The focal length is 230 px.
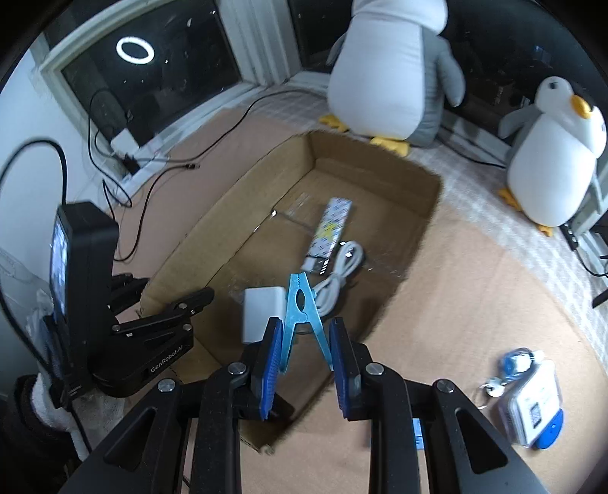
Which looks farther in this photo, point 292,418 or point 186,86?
point 186,86

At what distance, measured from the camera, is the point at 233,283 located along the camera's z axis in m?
0.230

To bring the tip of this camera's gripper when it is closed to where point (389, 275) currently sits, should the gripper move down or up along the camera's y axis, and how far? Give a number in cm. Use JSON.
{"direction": "up", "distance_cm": 2.6}

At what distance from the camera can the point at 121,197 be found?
33.8 centimetres

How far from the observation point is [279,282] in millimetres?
224

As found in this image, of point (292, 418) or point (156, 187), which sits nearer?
point (292, 418)

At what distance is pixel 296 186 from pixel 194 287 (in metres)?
0.164

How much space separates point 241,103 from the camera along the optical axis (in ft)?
1.455

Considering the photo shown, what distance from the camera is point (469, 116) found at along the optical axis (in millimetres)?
269

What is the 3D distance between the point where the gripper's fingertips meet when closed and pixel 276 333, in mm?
29

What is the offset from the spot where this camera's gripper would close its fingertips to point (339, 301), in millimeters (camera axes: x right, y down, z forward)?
(29, -3, 76)

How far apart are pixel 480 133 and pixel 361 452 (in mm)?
465

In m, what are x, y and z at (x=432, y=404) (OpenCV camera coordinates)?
(0.044, 0.049, 0.063)

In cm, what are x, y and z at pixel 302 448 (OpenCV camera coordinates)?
(-0.3, 16.0, 15.7)

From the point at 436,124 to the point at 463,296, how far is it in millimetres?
236

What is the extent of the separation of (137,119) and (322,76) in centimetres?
40.5

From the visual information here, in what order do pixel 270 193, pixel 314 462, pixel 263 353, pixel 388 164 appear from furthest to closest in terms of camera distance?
pixel 270 193 > pixel 388 164 > pixel 314 462 > pixel 263 353

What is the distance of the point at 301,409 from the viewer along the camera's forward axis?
0.547ft

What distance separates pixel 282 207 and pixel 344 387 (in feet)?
0.722

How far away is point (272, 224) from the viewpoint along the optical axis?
256 mm

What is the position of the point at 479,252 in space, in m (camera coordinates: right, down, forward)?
(0.190, -0.013, 0.205)

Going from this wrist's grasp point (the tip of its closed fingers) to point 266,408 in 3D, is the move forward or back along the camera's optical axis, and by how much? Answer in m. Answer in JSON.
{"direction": "back", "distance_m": 0.060}

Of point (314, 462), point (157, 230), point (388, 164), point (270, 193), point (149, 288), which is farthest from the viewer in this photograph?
point (157, 230)

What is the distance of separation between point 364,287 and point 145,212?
35.8 centimetres

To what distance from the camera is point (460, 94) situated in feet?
0.609

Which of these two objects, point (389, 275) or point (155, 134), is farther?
point (155, 134)

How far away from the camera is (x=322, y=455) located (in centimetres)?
15.1
